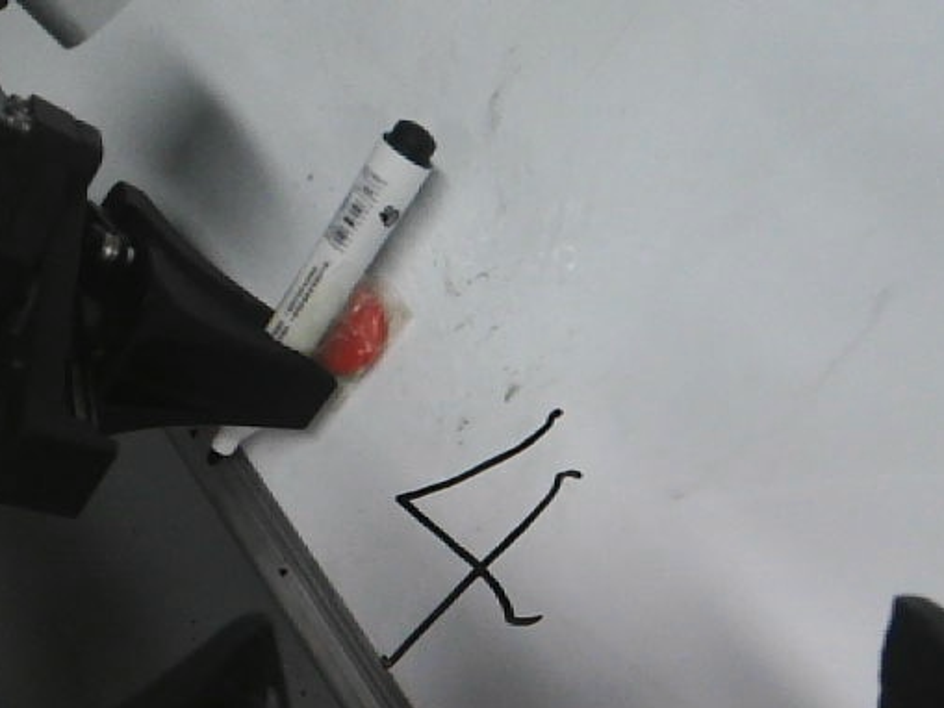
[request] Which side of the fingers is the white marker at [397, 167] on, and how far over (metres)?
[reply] left 0.052m
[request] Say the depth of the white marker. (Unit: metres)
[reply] 0.256m
